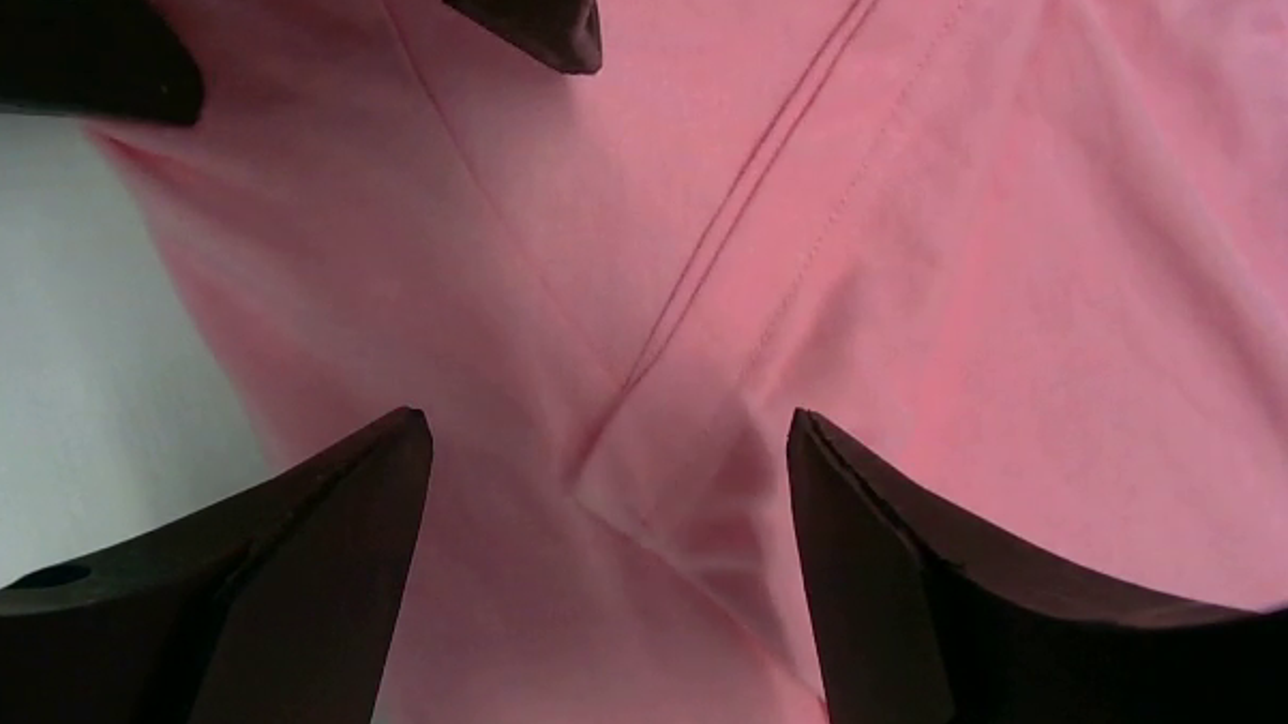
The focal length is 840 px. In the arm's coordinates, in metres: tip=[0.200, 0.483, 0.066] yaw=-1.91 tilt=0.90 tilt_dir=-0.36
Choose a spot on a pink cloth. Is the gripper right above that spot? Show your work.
Pink cloth: pixel (937, 159)
Going straight down, the gripper lands at: (610, 412)
Offset right in the picture ≈ 0.075 m
Offset up in the picture ≈ 0.059 m
Picture right, in the arm's axes = (cos(yaw), sin(yaw)) = (cos(-1.91), sin(-1.91)) = (-0.333, -0.943)
Picture up, in the arm's axes = (-sin(yaw), cos(yaw)) = (0.943, -0.333)
Move = offset right × picture right + offset up × picture up = 0.075 × (-0.333, -0.943) + 0.059 × (0.943, -0.333) = (0.031, -0.090) m
New position = tip + move = (0.200, 0.483) + (0.031, -0.090) = (0.231, 0.393) m
Distance to move = √(0.031² + (-0.090)²) = 0.095 m
Lined up (within 0.02 m)? 0.095 ≥ 0.02, so no
